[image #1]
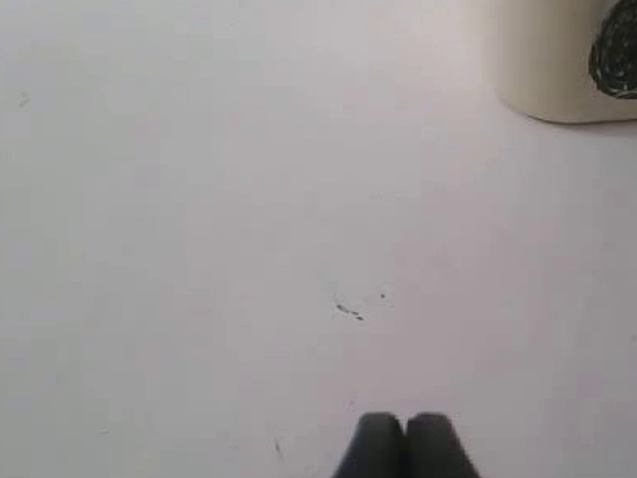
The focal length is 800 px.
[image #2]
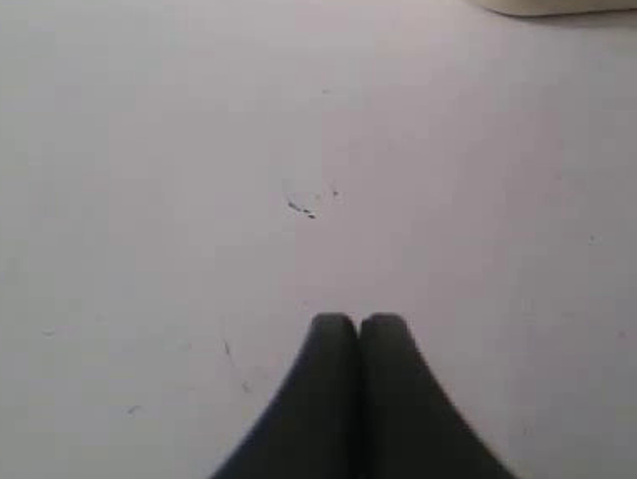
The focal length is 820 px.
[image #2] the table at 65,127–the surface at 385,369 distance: 30.8 cm
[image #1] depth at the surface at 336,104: 43.4 cm
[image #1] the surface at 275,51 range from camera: 48.1 cm
